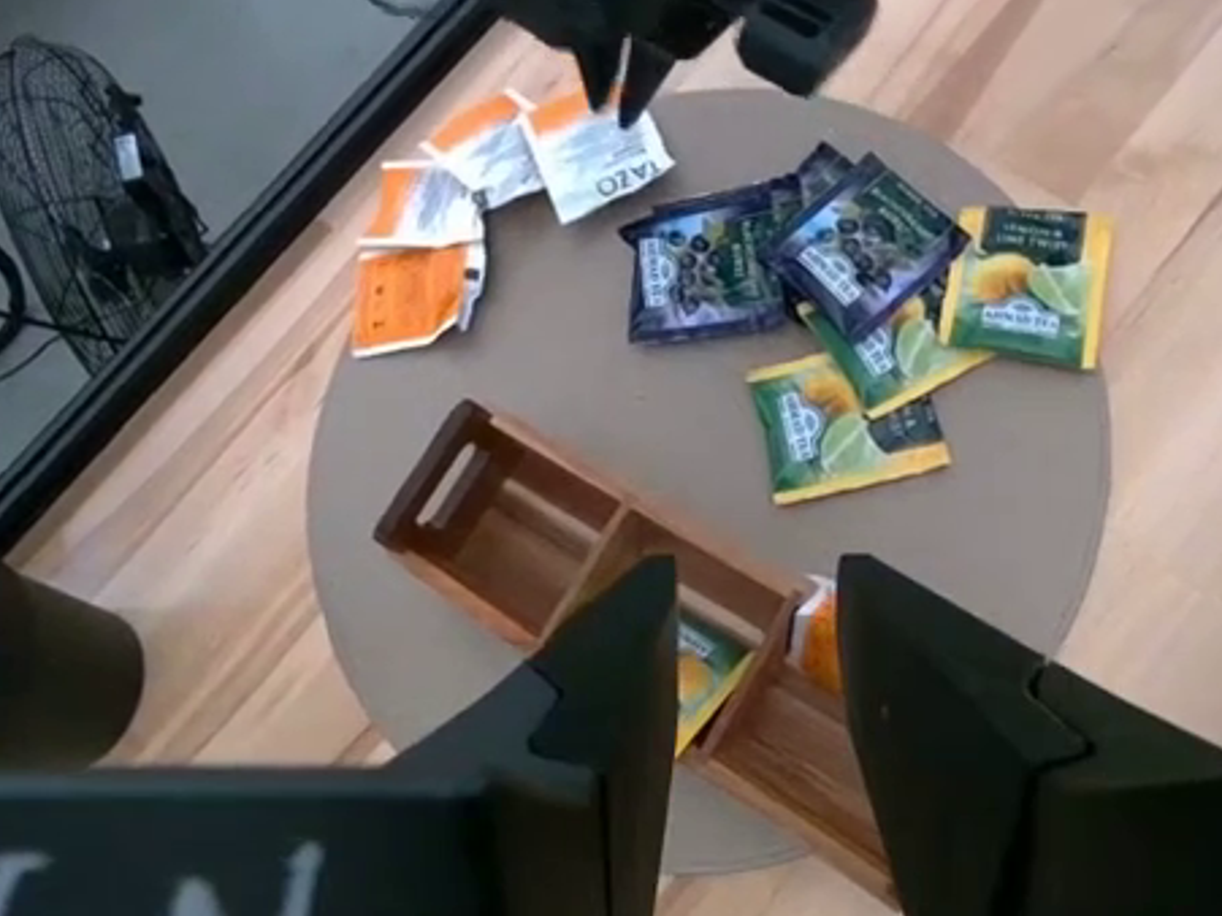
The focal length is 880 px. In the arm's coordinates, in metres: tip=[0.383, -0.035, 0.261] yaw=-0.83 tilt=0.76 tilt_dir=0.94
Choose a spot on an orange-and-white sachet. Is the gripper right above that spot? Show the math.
Orange-and-white sachet: pixel (608, 166)
Spot straight below the gripper: (830, 742)
Offset right in the image ≈ -0.095 m
Offset up in the image ≈ 0.280 m
Image right, in the arm's axes = (cos(yaw), sin(yaw)) = (cos(-0.83), sin(-0.83)) = (0.675, -0.738)
Image up, in the arm's axes = (-sin(yaw), cos(yaw)) = (0.738, 0.675)
Move = offset right × image right + offset up × image up = -0.095 × (0.675, -0.738) + 0.280 × (0.738, 0.675) = (0.143, 0.259) m
Goal = tip + move = (0.383, -0.035) + (0.143, 0.259) = (0.526, 0.224) m
Distance to move = √(0.143² + 0.259²) = 0.296 m
Lined up (within 0.02 m)? 0.296 ≥ 0.02, so no
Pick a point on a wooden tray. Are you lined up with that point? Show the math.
Wooden tray: pixel (518, 535)
Spot straight below the gripper: (830, 742)
Offset right in the image ≈ -0.135 m
Offset up in the image ≈ 0.091 m
Image right, in the arm's axes = (cos(yaw), sin(yaw)) = (cos(-0.83), sin(-0.83)) = (0.675, -0.738)
Image up, in the arm's axes = (-sin(yaw), cos(yaw)) = (0.738, 0.675)
Move = offset right × image right + offset up × image up = -0.135 × (0.675, -0.738) + 0.091 × (0.738, 0.675) = (-0.024, 0.161) m
Goal = tip + move = (0.383, -0.035) + (-0.024, 0.161) = (0.359, 0.126) m
Distance to move = √((-0.024)² + 0.161²) = 0.163 m
Lined up (within 0.02 m)? 0.163 ≥ 0.02, so no
